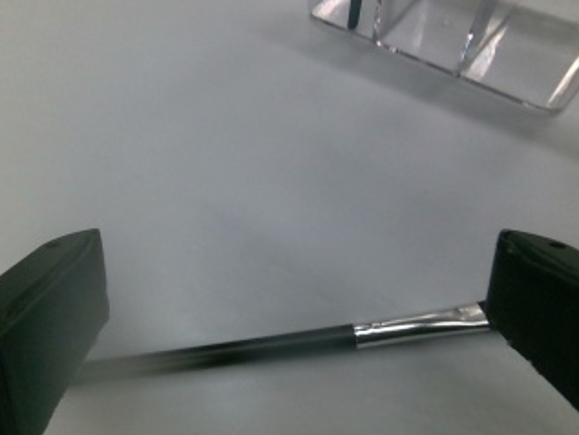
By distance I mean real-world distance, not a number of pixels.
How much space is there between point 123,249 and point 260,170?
0.204 feet

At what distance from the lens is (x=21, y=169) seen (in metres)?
0.172

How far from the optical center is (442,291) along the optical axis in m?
0.133

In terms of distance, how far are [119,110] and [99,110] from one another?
0.011 metres

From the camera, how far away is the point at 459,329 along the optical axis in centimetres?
12.5

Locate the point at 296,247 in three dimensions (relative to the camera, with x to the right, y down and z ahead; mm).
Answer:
(2, 11, 144)

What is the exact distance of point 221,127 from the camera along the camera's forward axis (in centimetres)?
17.5

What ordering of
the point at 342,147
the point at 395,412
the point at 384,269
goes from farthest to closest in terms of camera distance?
the point at 342,147, the point at 384,269, the point at 395,412

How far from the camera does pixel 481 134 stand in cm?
16.2

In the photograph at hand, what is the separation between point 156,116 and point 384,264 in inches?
4.78

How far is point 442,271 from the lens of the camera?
13.6 centimetres

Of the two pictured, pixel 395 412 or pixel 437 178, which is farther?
pixel 437 178

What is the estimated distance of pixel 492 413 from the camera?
0.378 ft

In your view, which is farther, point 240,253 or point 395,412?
point 240,253

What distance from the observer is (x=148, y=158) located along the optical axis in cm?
16.9

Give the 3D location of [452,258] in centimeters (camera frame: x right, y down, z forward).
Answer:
(5.4, 1.4, 13.8)

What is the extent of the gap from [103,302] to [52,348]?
0.019 m

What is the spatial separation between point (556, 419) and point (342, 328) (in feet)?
0.200

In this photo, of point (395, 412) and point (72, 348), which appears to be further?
point (395, 412)

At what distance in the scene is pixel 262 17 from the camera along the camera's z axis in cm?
20.9

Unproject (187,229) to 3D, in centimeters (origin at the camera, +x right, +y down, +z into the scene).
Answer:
(-4.0, 0.5, 15.1)

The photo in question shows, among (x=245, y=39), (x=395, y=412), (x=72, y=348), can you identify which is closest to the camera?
(x=72, y=348)

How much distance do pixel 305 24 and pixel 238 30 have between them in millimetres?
35
